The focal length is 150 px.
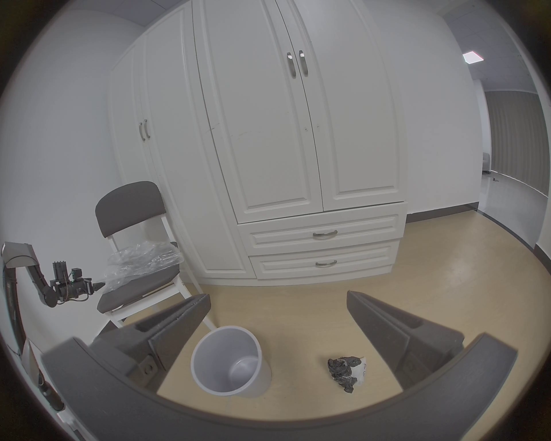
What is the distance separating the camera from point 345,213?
0.59 m

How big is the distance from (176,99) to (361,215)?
3.216ft

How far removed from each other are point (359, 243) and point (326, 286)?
31.5 cm

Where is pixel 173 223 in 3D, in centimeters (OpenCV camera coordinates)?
(-59.4, 1.5, 76.6)

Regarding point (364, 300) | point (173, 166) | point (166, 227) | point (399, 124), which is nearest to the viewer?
point (364, 300)

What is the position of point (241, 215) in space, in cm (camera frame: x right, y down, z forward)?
(-15.8, -2.4, 68.2)

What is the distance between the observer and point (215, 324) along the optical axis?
66.3cm

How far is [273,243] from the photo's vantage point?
27.93 inches

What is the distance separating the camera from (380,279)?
0.70m

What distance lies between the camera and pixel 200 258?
0.85 m

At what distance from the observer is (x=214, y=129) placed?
0.53 meters

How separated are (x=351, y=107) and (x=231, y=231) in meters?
0.75

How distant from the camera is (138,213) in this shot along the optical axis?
586 millimetres

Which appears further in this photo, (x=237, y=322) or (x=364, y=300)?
(x=237, y=322)

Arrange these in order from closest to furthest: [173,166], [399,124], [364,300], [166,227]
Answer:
[364,300], [399,124], [173,166], [166,227]

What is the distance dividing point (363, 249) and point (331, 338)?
0.44 m

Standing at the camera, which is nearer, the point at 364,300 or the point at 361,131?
the point at 364,300

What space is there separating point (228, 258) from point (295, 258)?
0.38m

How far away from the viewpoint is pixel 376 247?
64.7 cm

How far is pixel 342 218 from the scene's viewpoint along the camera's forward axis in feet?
1.99

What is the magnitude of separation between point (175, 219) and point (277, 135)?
69.6 cm

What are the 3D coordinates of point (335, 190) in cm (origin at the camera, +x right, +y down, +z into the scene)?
(24.3, -12.4, 57.7)

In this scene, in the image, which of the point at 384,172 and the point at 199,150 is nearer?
the point at 384,172
